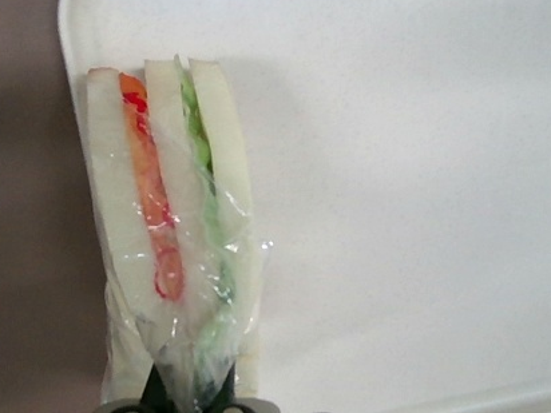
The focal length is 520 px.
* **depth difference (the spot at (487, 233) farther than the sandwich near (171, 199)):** 4.9 in
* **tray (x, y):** (472, 146)
